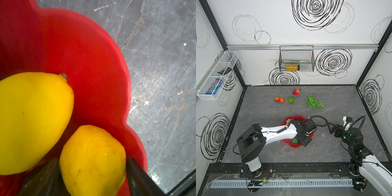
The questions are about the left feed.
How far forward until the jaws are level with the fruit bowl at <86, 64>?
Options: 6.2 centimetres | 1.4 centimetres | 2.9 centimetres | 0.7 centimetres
2.9 centimetres
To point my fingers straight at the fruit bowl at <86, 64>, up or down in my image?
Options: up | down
up
